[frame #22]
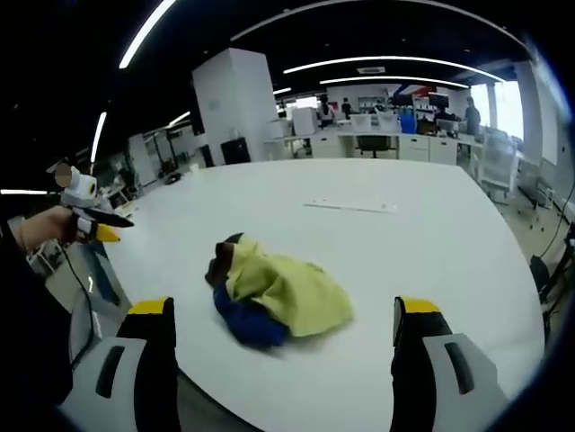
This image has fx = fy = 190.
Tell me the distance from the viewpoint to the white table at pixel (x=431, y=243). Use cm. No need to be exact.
~35 centimeters

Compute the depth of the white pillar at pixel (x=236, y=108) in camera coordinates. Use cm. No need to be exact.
~264 centimeters

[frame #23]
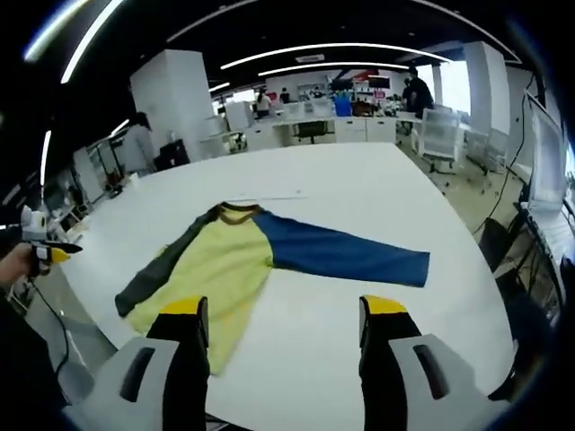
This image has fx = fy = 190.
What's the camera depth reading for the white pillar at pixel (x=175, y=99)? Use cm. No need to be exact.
~216 centimeters

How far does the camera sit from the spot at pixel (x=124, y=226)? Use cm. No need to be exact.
~67 centimeters

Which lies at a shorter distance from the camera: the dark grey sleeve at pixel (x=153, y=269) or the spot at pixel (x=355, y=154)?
The dark grey sleeve at pixel (x=153, y=269)

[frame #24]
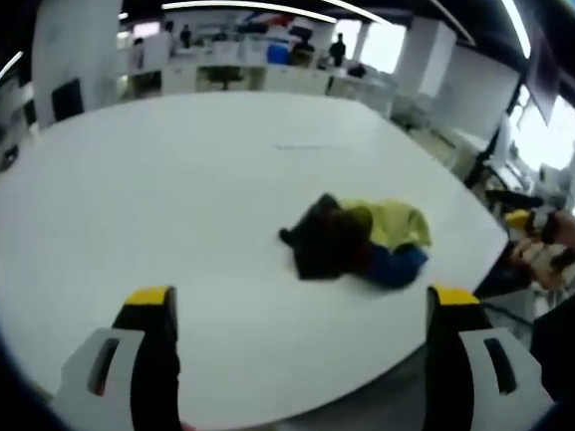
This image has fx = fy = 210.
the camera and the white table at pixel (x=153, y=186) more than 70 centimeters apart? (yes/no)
No

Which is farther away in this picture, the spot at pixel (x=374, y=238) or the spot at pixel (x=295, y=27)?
The spot at pixel (x=295, y=27)

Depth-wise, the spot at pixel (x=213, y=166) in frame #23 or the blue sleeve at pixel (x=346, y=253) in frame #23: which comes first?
The blue sleeve at pixel (x=346, y=253) in frame #23

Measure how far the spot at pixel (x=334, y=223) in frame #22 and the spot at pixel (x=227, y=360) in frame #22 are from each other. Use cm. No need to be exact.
~42 centimeters

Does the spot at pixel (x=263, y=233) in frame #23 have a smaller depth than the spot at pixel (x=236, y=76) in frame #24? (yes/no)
Yes

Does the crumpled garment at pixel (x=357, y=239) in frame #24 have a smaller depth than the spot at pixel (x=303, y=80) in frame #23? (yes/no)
Yes

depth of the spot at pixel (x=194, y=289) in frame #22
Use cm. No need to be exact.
~38 centimeters

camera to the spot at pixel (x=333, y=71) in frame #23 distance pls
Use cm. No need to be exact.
~559 centimeters

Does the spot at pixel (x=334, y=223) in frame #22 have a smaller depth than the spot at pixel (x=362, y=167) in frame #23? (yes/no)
Yes

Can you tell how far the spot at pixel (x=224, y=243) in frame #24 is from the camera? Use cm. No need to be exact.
~34 centimeters

